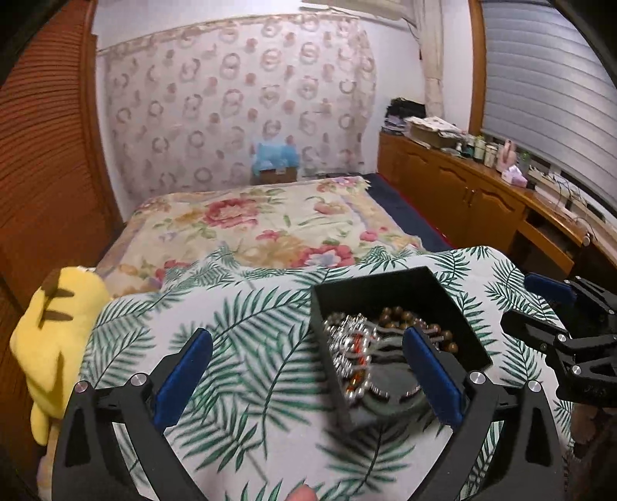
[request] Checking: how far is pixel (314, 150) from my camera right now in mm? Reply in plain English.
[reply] Roughly 1903 mm from the viewpoint.
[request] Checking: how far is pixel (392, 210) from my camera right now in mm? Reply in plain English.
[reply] Roughly 1073 mm from the viewpoint.
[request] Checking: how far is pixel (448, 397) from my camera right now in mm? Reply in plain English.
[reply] Roughly 61 mm from the viewpoint.
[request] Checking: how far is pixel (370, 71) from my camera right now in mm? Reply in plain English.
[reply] Roughly 1524 mm from the viewpoint.
